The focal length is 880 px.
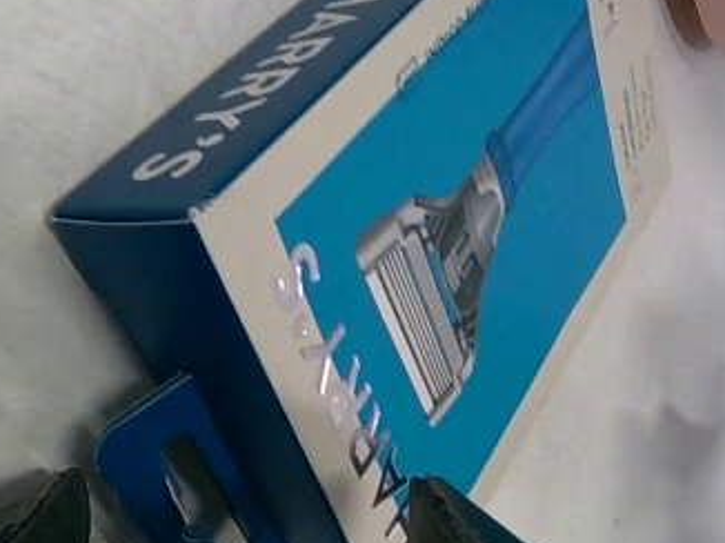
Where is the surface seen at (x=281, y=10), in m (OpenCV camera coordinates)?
(-0.017, -0.053, 0.187)

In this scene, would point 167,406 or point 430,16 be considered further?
point 430,16

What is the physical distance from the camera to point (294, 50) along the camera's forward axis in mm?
168

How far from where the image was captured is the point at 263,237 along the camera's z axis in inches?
5.39

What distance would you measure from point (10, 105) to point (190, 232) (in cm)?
3.7

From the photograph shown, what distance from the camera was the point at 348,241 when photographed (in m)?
0.156

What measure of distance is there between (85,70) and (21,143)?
18mm

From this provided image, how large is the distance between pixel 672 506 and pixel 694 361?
77 millimetres

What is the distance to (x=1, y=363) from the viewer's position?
0.441 ft

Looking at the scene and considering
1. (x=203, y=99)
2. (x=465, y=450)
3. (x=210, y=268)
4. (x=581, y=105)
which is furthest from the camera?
(x=581, y=105)

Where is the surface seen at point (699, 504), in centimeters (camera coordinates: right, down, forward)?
(19.5, 13.5, 51.2)

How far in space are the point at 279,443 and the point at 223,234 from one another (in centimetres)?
4.1

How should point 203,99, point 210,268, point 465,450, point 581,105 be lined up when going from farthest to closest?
point 581,105 > point 465,450 > point 203,99 > point 210,268

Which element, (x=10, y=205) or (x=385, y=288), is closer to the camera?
(x=10, y=205)

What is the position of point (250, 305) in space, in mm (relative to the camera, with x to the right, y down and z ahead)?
(-17, 5, 135)

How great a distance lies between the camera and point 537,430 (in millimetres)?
311

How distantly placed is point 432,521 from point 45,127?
3.41 inches

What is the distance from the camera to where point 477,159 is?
0.634 feet

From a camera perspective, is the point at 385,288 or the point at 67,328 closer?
the point at 67,328

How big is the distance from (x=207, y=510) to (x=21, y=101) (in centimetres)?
7.8

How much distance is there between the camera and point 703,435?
50.1cm

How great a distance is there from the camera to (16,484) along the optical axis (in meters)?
0.137

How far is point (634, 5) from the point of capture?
262 millimetres
